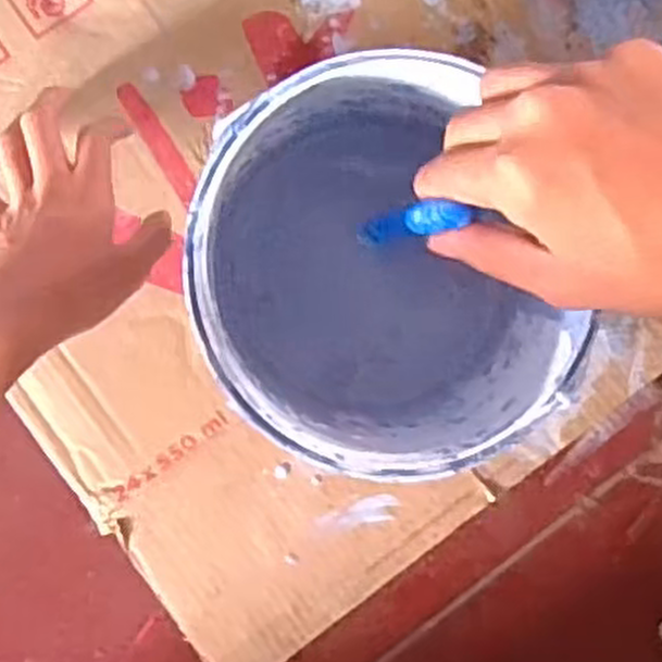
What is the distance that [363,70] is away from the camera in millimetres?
374

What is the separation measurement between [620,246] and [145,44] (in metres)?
0.372

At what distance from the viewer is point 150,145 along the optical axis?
1.756 feet

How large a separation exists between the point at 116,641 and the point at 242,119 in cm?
35.9

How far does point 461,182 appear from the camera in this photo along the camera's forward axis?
297mm

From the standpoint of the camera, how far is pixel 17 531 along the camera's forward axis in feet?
1.817

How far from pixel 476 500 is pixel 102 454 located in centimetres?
23.5

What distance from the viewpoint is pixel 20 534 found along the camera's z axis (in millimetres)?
554

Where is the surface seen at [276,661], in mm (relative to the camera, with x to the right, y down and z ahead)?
(-33, 200, 566)

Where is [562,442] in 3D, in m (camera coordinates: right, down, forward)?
(0.148, 0.069, 0.567)

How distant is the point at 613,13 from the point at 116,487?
0.439 meters

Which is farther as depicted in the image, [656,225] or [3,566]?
[3,566]

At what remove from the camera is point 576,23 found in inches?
21.49

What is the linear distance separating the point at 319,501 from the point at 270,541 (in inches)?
1.55

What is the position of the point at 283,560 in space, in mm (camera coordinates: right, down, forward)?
(-30, 140, 565)

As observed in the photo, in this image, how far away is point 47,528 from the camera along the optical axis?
0.553 m

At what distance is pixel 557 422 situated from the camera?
56.3cm

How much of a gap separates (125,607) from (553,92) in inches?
16.96

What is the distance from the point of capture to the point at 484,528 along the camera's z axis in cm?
57.4
